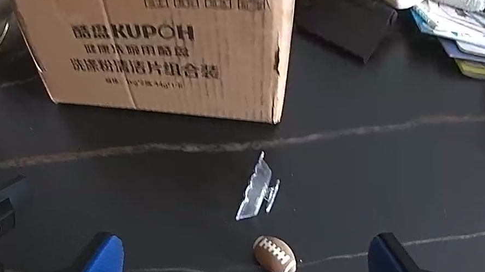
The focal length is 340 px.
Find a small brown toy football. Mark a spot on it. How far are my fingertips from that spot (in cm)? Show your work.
Where the fingertips would meet: pixel (247, 231), depth: about 12.9 cm
Small brown toy football: pixel (274, 255), depth: about 19.8 cm
Ahead = object depth - fingertip depth = 19.8 - 12.9 = 6.9 cm
Right of the fingertips: about 1.7 cm
Down from the fingertips: about 3.6 cm
Straight-line distance = sqrt(ahead^2 + right^2 + down^2) = sqrt(6.9^2 + 1.7^2 + 3.6^2) = 8.0 cm
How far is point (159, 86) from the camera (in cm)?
27.3
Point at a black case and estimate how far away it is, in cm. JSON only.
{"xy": [341, 22], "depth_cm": 36.6}
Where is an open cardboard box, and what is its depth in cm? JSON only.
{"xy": [166, 22], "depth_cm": 22.3}
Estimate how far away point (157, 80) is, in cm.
26.8
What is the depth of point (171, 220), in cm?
23.6
